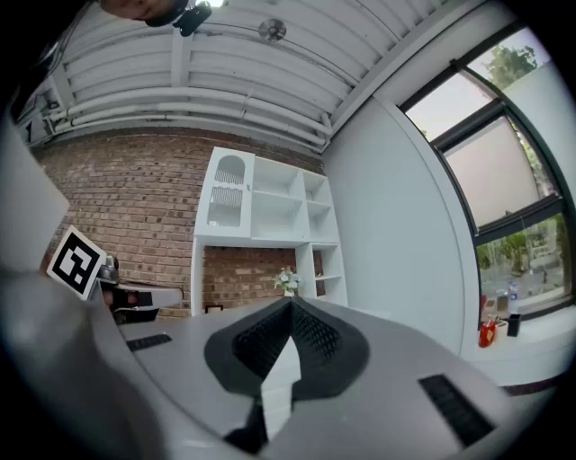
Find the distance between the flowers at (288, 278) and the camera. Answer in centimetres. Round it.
~82 centimetres
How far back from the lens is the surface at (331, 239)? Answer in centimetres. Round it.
~102 centimetres
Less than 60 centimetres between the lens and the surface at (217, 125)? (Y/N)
N
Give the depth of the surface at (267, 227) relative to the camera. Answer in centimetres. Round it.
~108 centimetres
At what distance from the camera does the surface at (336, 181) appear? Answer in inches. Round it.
~59 inches
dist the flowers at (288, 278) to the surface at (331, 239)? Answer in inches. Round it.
~18 inches
